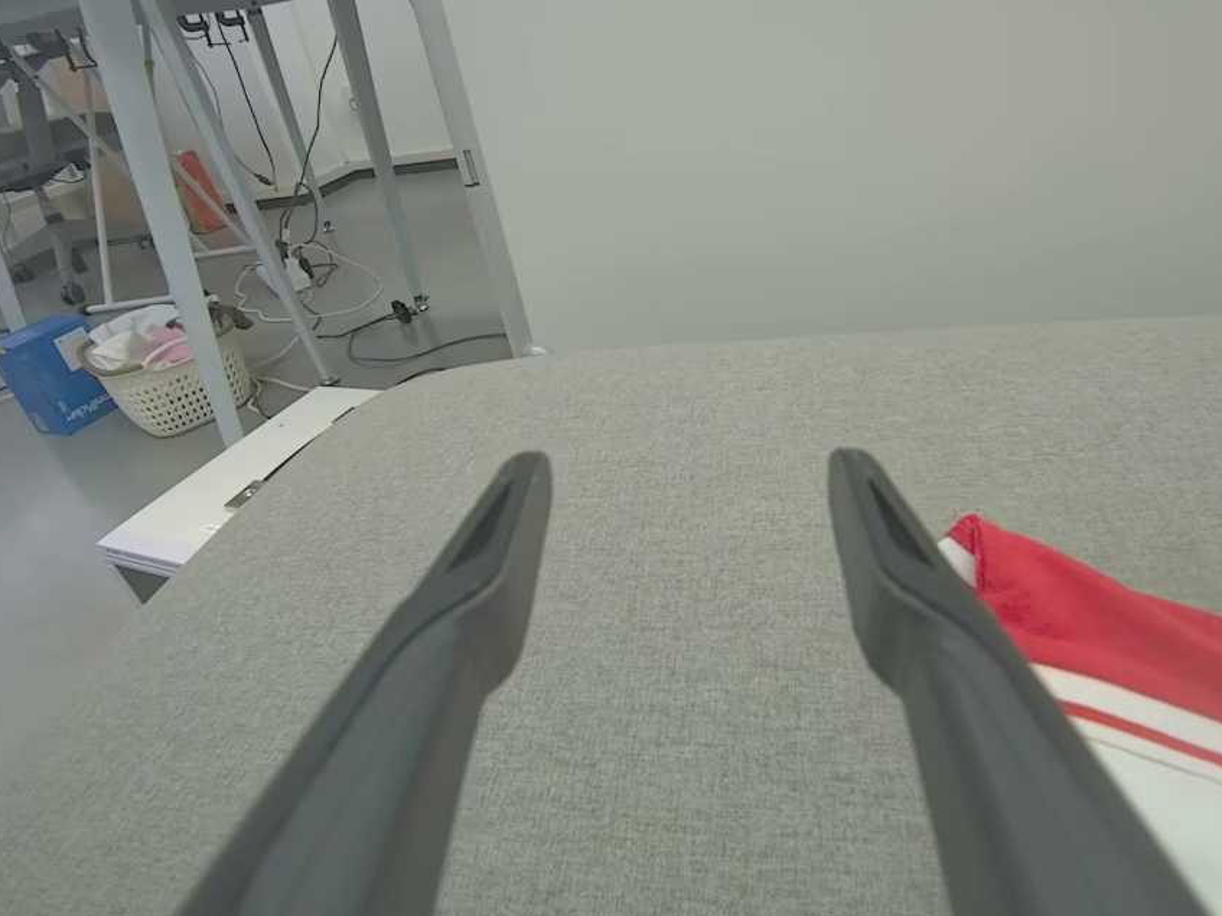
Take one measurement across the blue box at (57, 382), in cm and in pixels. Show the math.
True span ≈ 22.5 cm
Endpoints: (31, 324), (78, 429)
Span in pixels = √((78 − 31)² + (429 − 324)²) = 115 px
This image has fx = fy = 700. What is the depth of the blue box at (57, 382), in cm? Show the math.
Distance from the camera = focal length × true span / span in pixels = 700 × 22.5 / 115 = 137.0 cm
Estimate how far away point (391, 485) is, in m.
0.384
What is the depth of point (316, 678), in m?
0.273
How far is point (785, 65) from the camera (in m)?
0.577
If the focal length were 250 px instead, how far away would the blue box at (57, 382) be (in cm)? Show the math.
Distance from the camera = focal length × true span / span in pixels = 250 × 22.5 / 115 = 48.9 cm
